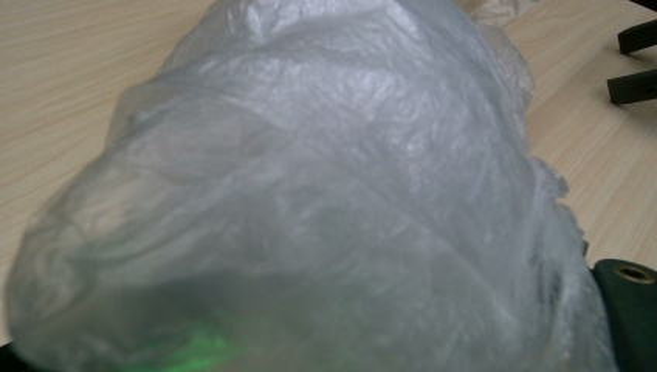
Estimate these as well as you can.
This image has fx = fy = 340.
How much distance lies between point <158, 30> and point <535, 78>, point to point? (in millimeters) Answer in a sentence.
distance from point <158, 30> to point <535, 78> is roughly 351 mm

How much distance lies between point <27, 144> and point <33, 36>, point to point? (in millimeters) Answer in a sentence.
distance from point <27, 144> to point <33, 36> is roughly 129 mm

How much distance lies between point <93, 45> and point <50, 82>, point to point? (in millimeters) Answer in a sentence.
distance from point <93, 45> to point <50, 82> is roughly 52 mm

